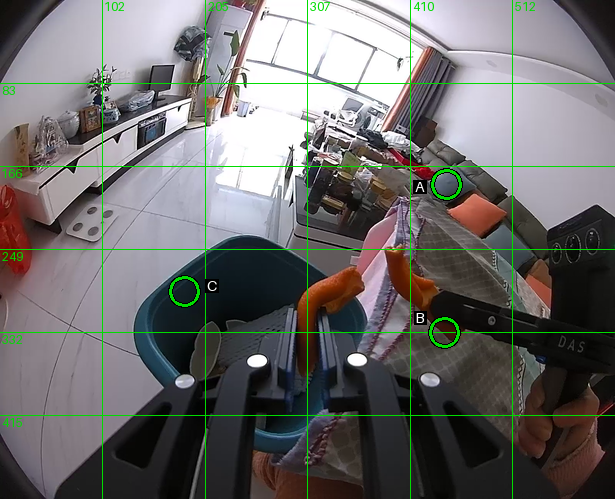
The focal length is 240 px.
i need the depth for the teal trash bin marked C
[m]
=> 0.214
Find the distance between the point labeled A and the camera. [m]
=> 1.864
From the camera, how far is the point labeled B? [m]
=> 0.126
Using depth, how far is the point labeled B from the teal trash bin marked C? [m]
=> 0.228
